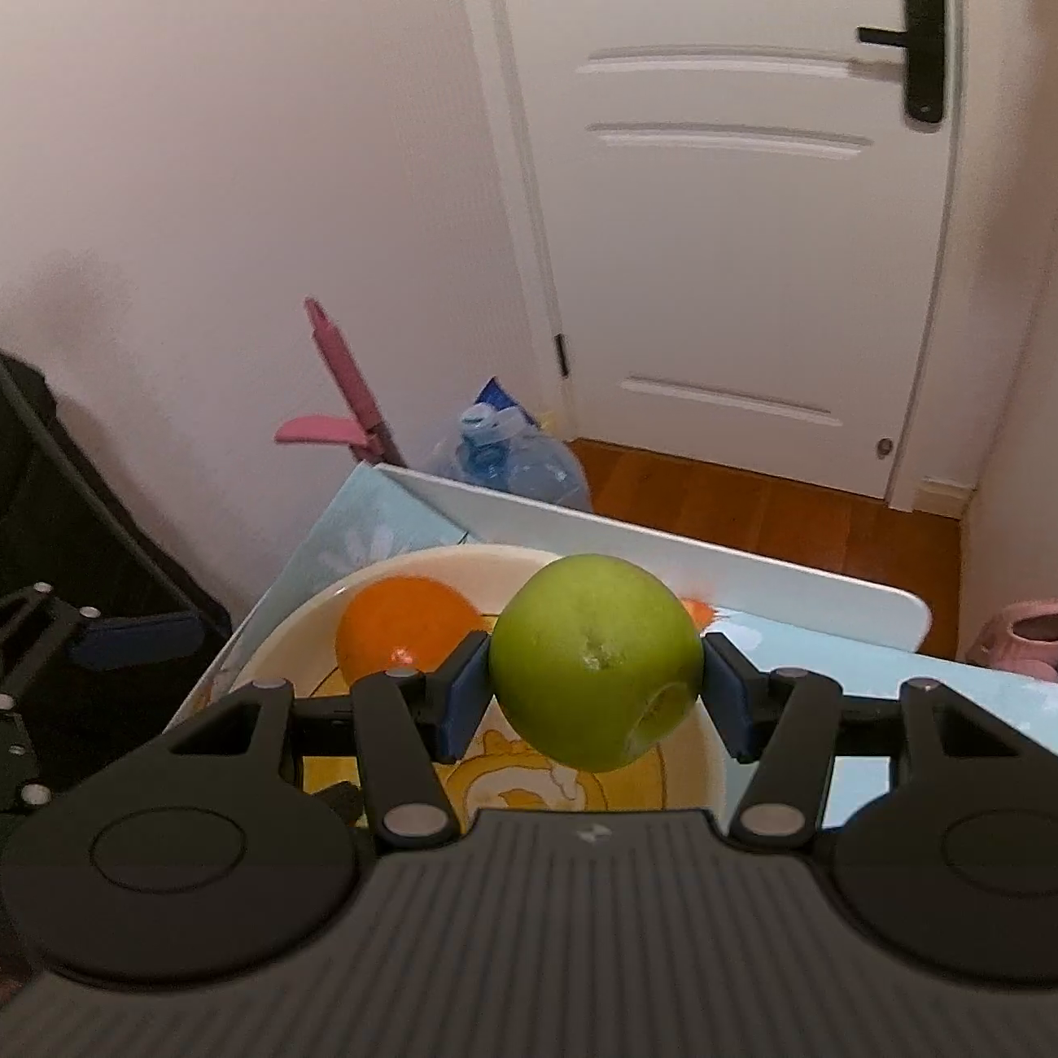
[INFO] object width the green apple at (596, 659): 45 mm
[INFO] farther one between the orange at (400, 627) and the green apple at (596, 659): the orange
